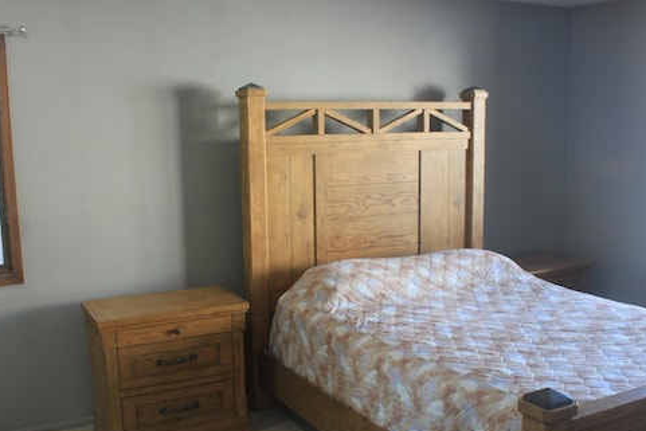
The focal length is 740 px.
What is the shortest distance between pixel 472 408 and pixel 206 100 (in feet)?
6.78

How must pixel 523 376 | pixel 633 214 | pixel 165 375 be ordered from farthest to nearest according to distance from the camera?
pixel 633 214 → pixel 165 375 → pixel 523 376

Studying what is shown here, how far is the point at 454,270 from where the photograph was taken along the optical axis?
147 inches

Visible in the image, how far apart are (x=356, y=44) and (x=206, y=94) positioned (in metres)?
0.90

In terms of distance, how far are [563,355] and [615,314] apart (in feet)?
2.13

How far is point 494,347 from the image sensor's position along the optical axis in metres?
2.80

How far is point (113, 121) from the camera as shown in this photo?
347cm

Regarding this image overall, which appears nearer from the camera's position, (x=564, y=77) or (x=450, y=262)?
(x=450, y=262)

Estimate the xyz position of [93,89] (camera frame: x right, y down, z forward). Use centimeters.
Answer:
(-106, -58, 342)

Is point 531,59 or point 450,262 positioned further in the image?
point 531,59

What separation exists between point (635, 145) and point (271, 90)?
2.21 m

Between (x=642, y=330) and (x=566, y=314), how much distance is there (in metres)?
0.35

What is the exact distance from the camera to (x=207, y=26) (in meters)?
3.63

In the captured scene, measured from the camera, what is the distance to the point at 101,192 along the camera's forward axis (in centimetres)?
347

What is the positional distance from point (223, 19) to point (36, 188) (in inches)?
47.6

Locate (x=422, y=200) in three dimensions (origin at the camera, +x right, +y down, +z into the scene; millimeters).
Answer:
(546, -80, 4090)

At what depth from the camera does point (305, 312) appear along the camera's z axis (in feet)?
10.9

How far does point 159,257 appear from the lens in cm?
363

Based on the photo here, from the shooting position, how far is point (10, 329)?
11.0ft

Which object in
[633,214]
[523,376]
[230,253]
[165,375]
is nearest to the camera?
[523,376]

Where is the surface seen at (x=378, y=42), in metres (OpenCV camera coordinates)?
(0.30, -0.94, 4.08)

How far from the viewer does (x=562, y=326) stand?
307cm

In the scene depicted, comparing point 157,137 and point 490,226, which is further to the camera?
point 490,226
